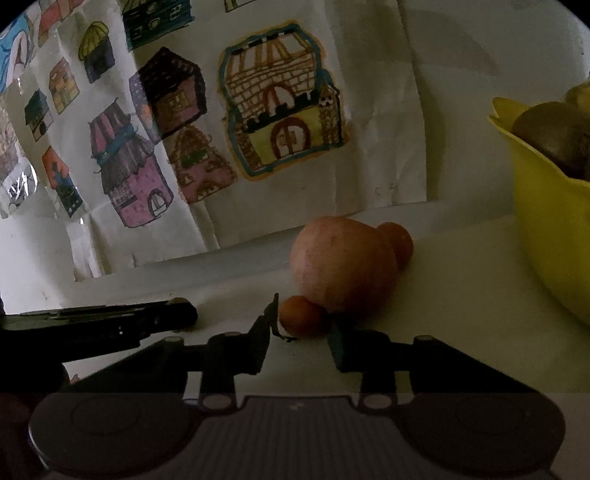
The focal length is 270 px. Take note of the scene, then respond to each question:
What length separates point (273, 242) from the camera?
0.747ft

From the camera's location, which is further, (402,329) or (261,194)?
(261,194)

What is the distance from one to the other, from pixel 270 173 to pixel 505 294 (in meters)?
0.18

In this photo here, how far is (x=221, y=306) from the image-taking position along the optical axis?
0.22 meters

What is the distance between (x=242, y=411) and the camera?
0.167 feet

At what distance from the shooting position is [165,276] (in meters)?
0.25

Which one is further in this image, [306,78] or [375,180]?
[375,180]

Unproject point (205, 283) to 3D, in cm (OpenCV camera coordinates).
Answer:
(-8.7, 2.5, 25.0)

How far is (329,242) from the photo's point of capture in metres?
0.14

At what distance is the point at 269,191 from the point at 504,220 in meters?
0.20

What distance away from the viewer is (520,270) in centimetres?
14.5

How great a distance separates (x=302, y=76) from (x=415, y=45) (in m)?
0.09

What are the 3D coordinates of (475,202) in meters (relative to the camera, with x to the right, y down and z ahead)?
(0.154, -0.048, 0.196)

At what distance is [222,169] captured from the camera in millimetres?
188

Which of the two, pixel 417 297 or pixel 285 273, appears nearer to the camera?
pixel 417 297

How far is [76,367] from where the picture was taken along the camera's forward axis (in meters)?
0.21

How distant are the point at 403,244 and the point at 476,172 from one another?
0.10 meters

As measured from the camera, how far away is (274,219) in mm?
214

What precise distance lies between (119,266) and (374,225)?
9.97 inches

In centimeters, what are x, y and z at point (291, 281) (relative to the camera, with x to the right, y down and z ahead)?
(-0.4, 2.0, 21.6)

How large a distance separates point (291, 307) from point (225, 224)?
94mm
